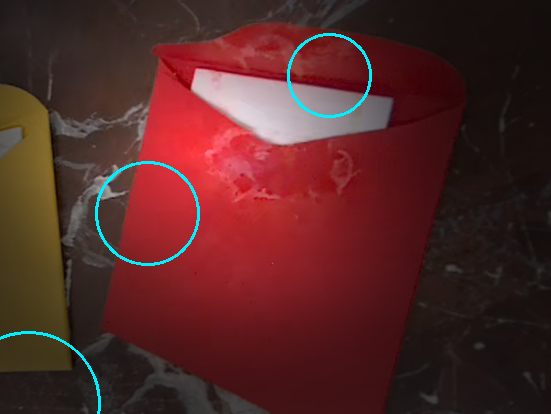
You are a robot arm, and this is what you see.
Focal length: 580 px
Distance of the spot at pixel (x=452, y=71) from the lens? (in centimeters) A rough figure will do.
About 19 cm.
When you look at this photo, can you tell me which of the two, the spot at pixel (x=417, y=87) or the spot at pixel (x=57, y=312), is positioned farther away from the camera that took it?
The spot at pixel (x=57, y=312).
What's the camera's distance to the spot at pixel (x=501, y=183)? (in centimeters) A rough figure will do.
About 20 cm.
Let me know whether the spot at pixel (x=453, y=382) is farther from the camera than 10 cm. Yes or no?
Yes.
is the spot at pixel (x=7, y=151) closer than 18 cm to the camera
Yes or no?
No.
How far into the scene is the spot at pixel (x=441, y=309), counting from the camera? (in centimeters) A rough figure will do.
About 20 cm.
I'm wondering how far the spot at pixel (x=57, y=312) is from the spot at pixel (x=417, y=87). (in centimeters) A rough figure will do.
About 17 cm.
